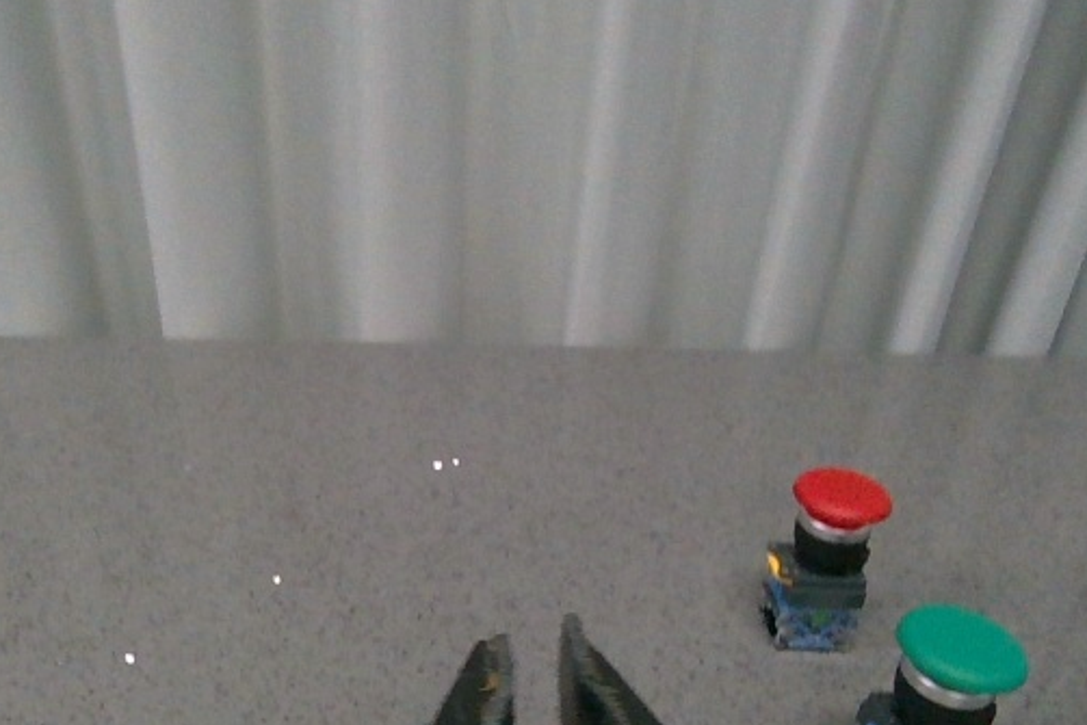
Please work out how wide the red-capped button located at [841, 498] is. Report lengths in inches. 1.5 inches.
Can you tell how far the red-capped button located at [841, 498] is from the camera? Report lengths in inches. 13.7 inches.
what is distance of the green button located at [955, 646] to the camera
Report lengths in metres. 0.277 metres.
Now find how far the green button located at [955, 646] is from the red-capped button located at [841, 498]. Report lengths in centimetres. 8.4 centimetres.
